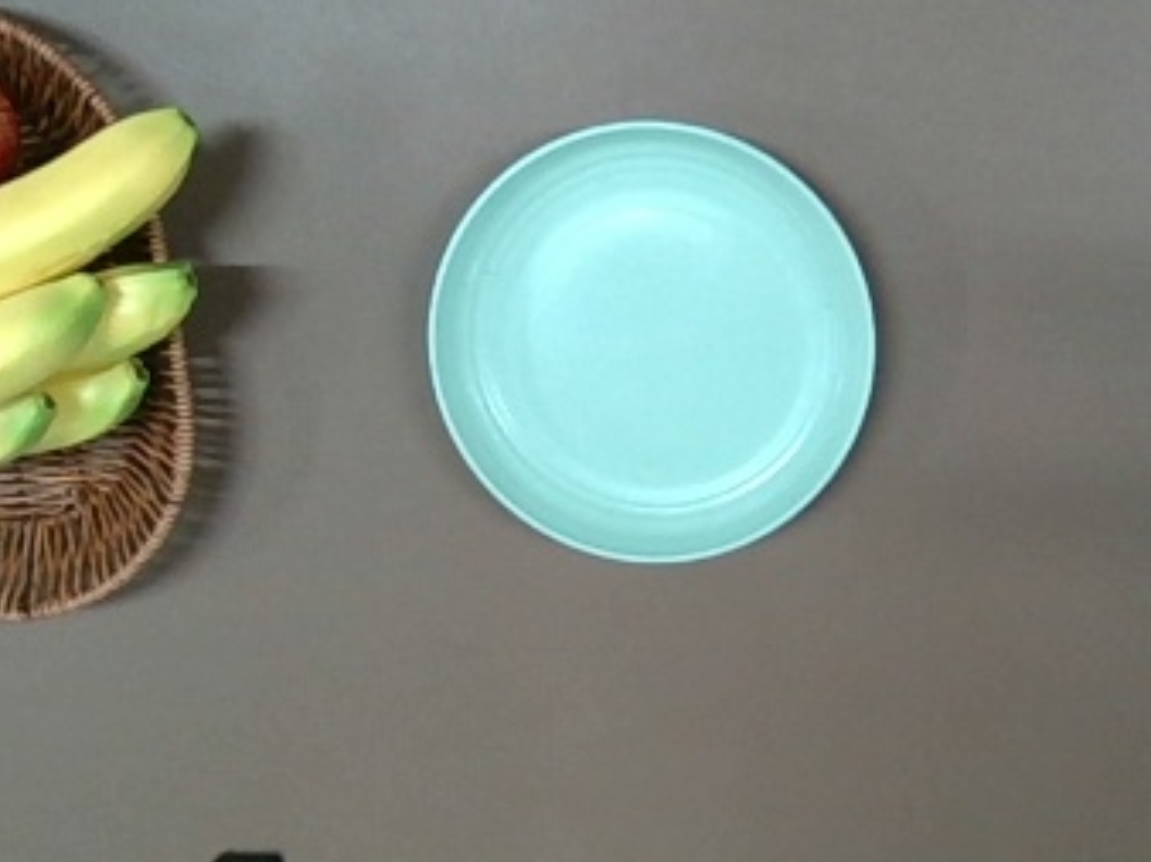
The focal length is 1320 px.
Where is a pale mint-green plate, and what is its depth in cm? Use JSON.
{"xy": [655, 332], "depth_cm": 60.5}
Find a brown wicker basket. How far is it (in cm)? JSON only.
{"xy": [42, 536], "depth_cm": 62.4}
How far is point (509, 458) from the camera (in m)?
0.609
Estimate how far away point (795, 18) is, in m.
0.574
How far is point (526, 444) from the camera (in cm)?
61.2
